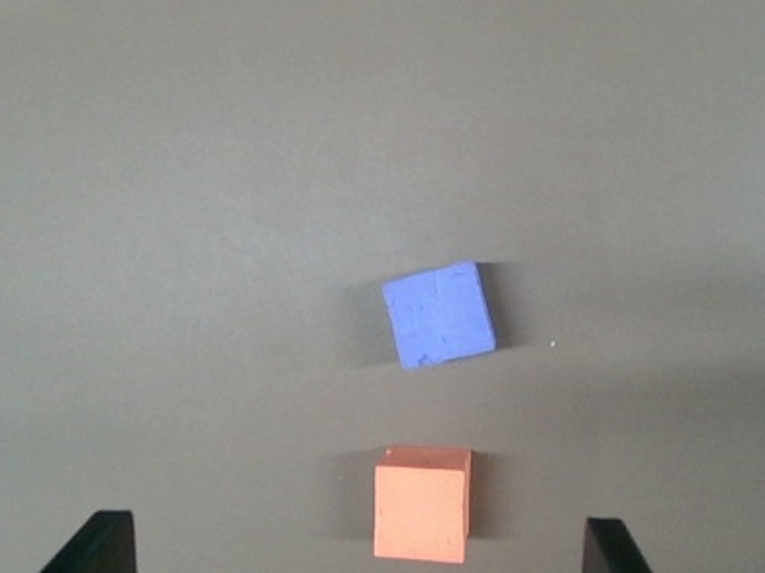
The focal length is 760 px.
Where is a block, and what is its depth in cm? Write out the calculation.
Position in the image: (422, 481)
Endpoints: (376, 501), (468, 505)
Size in the image = √((468 - 376)² + (505 - 501)²) = 92 px
Real size ≈ 5.9 cm
Distance from the camera = focal length · real size / size in the image = 760 · 5.9 / 92 = 48.7 cm
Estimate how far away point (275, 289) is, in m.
0.564
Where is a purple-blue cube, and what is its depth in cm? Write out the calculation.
Position in the image: (438, 312)
Endpoints: (393, 327), (484, 304)
Size in the image = √((484 - 393)² + (327 - 304)²) = 94 px
Real size ≈ 6.1 cm
Distance from the camera = focal length · real size / size in the image = 760 · 6.1 / 94 = 49.3 cm
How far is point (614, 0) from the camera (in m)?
0.531
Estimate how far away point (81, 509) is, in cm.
58.4
